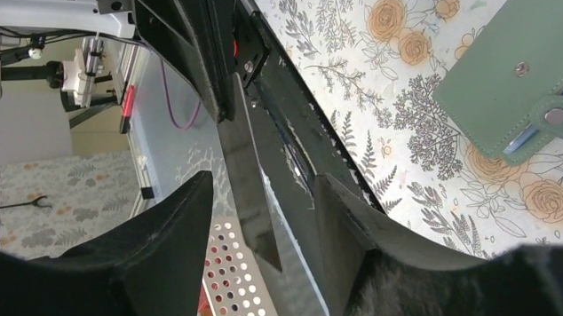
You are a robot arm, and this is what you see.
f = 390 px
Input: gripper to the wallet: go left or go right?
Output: right
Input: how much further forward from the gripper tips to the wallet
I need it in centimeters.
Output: 8.1 centimetres
